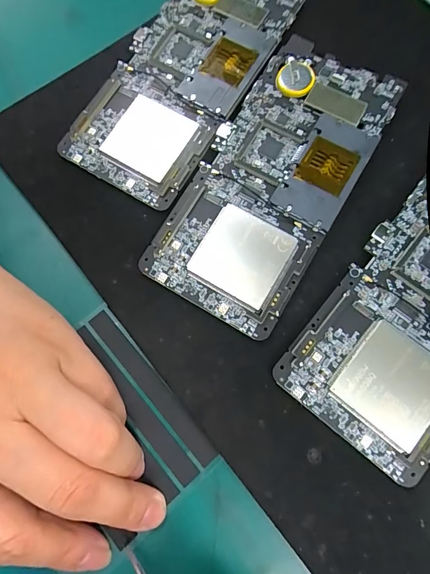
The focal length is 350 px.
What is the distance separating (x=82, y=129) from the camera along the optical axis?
189mm

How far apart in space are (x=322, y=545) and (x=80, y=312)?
0.495ft

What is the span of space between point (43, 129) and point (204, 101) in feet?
0.301

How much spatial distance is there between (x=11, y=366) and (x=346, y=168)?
169 mm

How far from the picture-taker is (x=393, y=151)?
184 mm

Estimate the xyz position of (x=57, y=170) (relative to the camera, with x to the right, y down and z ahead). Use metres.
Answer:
(-0.087, -0.064, 0.193)

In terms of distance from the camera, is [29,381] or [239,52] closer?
[29,381]

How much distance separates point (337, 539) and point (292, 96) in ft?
0.679

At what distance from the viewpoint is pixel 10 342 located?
130mm

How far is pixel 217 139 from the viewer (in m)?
0.184

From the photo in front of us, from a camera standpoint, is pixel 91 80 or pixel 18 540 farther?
pixel 91 80

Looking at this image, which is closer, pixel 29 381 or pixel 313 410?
pixel 29 381

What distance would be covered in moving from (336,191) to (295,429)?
11.3cm

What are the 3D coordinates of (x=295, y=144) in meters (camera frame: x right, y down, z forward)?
(0.041, -0.073, 0.180)

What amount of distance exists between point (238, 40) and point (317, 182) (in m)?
0.092

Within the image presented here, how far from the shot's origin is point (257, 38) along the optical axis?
19.0 centimetres

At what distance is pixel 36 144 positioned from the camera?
0.634 feet

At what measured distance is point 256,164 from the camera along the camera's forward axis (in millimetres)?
181

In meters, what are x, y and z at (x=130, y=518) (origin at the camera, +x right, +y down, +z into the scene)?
(-0.034, 0.094, 0.145)

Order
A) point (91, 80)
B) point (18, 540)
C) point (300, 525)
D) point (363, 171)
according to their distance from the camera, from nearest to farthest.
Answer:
point (18, 540), point (300, 525), point (363, 171), point (91, 80)

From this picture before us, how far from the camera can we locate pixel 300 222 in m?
0.172

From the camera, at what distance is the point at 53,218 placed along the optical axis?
0.188 m

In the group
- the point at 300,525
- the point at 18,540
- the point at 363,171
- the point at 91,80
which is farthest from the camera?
the point at 91,80
